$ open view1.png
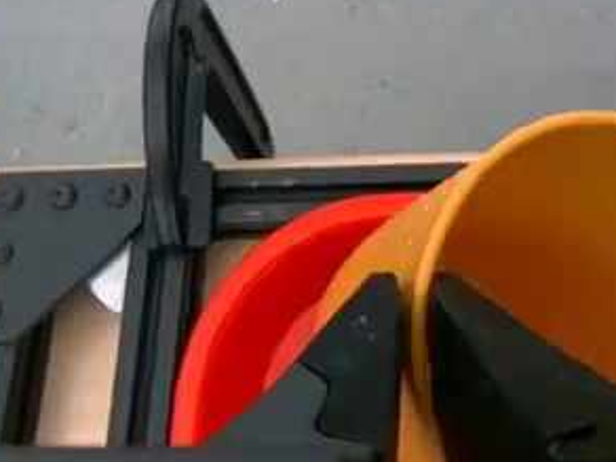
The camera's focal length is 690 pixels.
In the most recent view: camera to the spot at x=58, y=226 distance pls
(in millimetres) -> 232mm
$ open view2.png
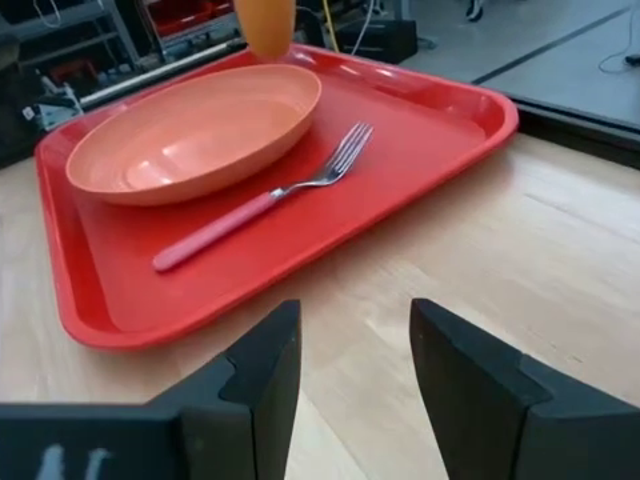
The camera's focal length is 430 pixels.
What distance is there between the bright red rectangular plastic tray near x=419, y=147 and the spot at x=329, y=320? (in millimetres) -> 181mm
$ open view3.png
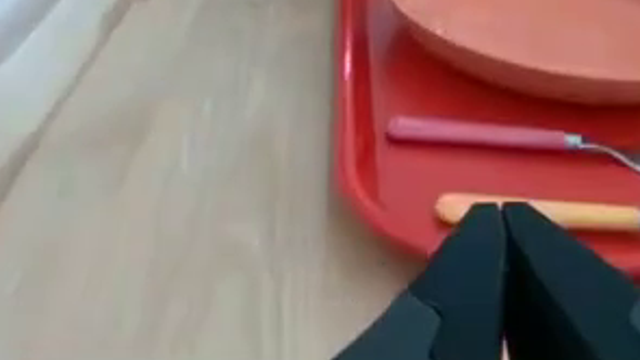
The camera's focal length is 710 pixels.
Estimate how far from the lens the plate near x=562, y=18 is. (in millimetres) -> 510mm
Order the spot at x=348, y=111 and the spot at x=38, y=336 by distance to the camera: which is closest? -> The spot at x=38, y=336
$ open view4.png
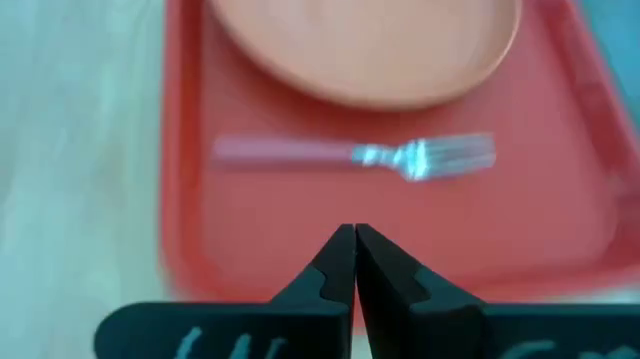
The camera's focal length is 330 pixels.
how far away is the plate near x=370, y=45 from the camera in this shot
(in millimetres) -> 265mm
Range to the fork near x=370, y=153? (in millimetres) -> 235mm
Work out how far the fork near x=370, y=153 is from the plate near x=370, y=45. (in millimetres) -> 97mm
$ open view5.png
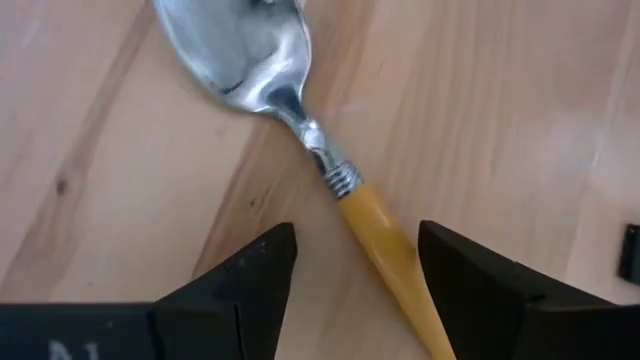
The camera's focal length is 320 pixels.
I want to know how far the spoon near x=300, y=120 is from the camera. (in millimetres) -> 100mm
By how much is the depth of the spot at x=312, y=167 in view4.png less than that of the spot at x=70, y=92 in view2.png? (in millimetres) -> 407mm
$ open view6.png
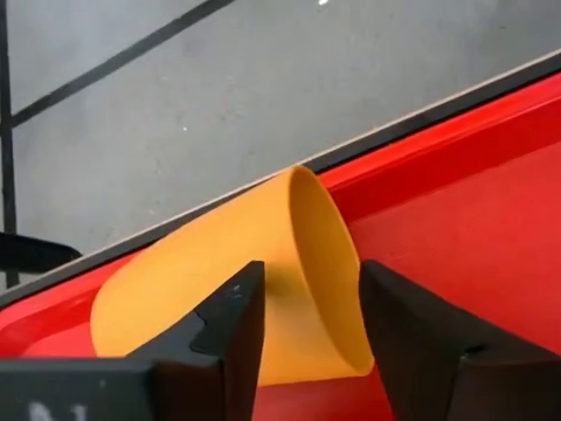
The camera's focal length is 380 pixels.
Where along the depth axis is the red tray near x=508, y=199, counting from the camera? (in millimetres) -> 158mm
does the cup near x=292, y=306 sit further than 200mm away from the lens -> No
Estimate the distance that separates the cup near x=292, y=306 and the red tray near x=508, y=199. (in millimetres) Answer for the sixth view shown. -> 109mm
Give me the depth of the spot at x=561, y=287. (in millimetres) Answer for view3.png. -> 74mm
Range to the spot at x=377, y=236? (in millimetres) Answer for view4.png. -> 93mm
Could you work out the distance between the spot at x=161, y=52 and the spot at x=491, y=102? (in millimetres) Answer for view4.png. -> 266mm
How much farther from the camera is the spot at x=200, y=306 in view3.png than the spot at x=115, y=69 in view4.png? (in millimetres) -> 49mm
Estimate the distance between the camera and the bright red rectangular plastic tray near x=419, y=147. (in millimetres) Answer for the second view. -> 349mm
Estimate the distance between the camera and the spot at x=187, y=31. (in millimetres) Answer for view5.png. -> 96mm
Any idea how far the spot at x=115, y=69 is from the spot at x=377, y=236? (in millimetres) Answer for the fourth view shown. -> 238mm
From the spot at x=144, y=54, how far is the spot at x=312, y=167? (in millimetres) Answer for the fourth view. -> 153mm
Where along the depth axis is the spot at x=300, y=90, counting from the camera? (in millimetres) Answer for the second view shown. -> 431mm
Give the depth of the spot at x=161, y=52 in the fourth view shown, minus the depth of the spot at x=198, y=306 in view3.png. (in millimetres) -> -39mm
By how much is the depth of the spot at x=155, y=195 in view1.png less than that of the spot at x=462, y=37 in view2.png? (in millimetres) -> 2803mm
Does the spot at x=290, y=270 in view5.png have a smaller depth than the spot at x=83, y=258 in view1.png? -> Yes
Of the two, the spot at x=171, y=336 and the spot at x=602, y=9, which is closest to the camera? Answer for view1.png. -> The spot at x=171, y=336
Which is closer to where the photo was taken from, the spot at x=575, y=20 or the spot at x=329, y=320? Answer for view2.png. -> The spot at x=329, y=320
